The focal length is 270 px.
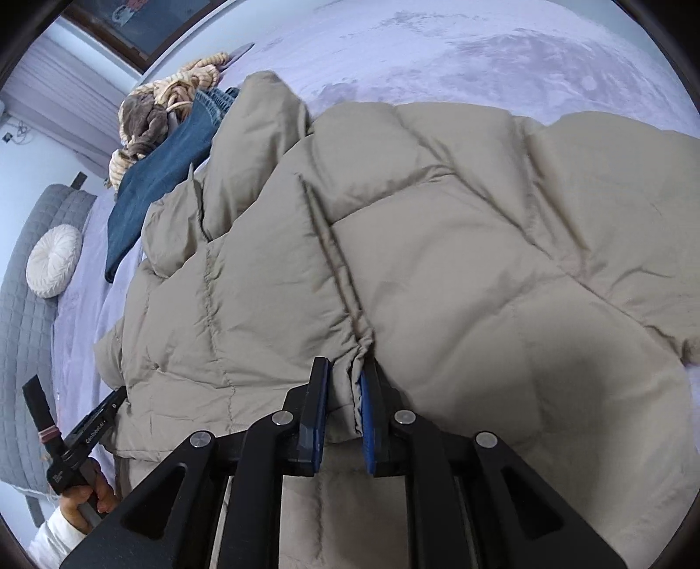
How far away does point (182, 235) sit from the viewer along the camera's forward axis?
20.6cm

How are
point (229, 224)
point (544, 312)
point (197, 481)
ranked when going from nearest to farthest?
point (197, 481) → point (544, 312) → point (229, 224)

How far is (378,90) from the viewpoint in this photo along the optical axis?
0.199m

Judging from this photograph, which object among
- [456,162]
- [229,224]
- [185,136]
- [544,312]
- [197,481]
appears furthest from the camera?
[185,136]

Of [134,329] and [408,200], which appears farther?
[134,329]

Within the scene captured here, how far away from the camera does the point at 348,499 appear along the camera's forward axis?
0.339 feet

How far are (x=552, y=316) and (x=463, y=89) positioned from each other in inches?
7.80

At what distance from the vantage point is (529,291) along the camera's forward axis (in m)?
0.106

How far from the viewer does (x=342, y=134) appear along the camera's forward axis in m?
0.163

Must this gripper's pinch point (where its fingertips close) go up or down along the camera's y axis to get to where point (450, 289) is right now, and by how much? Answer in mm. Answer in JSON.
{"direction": "up", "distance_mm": 40}

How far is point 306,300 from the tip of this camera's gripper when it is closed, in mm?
42

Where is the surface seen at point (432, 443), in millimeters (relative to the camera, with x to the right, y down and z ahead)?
(27, 43, 69)

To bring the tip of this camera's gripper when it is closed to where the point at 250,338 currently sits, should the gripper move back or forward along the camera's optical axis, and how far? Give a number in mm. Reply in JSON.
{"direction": "forward", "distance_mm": 25}

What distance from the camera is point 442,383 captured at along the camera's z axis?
113 millimetres

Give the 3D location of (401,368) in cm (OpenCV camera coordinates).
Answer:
(2.7, 3.3, 12.1)

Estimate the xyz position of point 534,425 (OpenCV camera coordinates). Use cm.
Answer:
(8.5, 5.7, 8.8)

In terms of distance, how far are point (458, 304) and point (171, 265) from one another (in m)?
0.236

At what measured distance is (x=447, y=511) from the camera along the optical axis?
45mm

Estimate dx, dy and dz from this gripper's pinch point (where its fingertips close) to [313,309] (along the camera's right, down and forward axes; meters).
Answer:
(-0.016, -0.031, 0.009)

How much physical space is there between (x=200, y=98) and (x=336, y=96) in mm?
369

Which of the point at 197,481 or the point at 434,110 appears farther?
the point at 434,110

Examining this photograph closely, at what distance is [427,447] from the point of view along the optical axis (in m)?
0.067

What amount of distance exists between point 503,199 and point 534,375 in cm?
9.3

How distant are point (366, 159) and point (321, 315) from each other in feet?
0.323

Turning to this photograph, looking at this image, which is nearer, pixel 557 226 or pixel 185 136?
pixel 557 226

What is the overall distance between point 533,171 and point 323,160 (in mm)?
136

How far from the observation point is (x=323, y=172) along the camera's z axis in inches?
6.24
